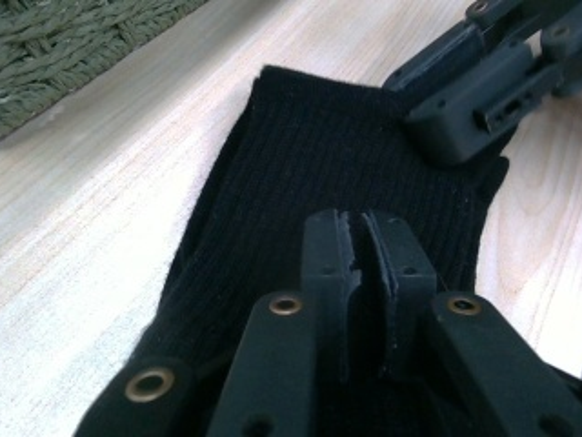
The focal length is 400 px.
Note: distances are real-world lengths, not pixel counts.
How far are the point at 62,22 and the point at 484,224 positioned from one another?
14.4 cm

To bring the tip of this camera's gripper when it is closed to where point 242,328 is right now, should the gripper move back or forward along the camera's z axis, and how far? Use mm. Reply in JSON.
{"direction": "back", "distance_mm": 27}

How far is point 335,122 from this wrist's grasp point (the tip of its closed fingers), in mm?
39

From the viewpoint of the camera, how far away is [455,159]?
12.0 centimetres

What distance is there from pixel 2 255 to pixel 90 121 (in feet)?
0.16

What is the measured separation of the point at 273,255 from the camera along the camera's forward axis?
0.317 ft

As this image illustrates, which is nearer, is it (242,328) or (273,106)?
(242,328)

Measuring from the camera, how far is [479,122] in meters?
0.12

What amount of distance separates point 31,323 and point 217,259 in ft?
0.16

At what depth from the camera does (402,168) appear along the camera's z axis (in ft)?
0.39

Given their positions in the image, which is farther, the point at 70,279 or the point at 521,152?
the point at 521,152

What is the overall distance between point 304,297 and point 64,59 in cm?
10.8

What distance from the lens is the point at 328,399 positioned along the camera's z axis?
79 mm

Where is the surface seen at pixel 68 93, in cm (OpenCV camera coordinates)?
(-7.2, -4.1, 13.2)

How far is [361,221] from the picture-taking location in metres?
0.10

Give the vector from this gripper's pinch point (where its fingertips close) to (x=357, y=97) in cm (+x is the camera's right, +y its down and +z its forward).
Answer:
(0.4, -4.6, 1.1)

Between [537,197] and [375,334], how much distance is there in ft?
0.36

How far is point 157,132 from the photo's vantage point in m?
0.13

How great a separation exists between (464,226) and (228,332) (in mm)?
74

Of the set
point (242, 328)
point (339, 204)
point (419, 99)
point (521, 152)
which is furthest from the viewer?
point (521, 152)

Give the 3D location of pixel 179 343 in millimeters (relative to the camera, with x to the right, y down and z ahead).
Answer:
(-23, 26, 83)

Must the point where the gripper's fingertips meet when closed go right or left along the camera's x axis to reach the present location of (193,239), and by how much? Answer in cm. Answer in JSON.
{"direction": "left", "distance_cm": 4.1}

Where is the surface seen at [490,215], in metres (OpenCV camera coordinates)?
(0.073, -0.001, 0.140)

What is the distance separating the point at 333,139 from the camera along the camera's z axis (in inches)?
4.75

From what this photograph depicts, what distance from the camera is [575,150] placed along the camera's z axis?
6.63 inches

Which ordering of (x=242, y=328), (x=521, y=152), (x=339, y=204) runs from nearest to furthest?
(x=242, y=328) < (x=339, y=204) < (x=521, y=152)

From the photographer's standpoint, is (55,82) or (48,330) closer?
(48,330)
